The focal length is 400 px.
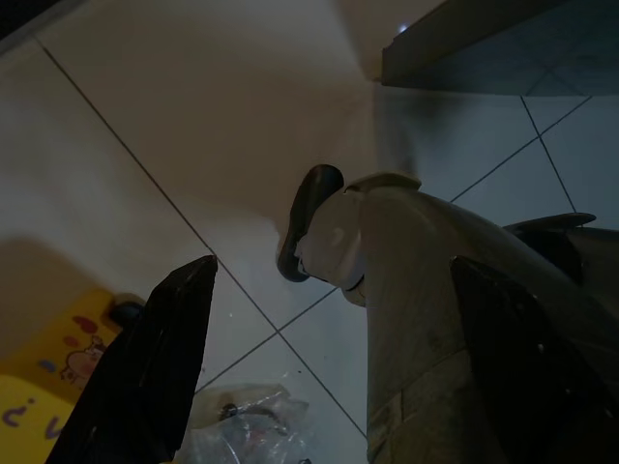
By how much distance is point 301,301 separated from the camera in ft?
2.102

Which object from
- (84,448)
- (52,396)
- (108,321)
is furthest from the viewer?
(108,321)

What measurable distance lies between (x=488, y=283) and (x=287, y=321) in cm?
57.2

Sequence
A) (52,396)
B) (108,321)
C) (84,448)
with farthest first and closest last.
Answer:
(108,321) → (52,396) → (84,448)

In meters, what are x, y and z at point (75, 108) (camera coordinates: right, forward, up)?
(-0.324, 0.532, 0.164)

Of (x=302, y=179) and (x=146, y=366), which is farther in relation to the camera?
(x=302, y=179)

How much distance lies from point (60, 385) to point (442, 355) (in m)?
0.431

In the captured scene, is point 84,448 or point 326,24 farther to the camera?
point 326,24

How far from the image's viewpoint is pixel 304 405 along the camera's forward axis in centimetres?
68.9

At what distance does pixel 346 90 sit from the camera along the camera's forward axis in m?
0.602

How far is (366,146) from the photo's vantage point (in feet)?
2.042

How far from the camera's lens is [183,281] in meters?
0.090

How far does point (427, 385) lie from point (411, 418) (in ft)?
0.034

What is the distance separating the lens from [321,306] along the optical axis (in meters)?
0.667

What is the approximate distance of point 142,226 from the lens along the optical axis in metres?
0.572

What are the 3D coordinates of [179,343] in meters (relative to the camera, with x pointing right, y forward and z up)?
(-0.028, 0.082, -0.024)

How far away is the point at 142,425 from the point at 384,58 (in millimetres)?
615

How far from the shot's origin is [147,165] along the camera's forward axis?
1.853 ft

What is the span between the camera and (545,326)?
0.256 ft

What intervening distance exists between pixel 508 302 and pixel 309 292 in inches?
22.30

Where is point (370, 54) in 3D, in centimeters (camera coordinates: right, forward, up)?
(9.0, 59.9, 26.7)

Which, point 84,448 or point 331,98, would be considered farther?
point 331,98

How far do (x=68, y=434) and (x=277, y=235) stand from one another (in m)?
0.556
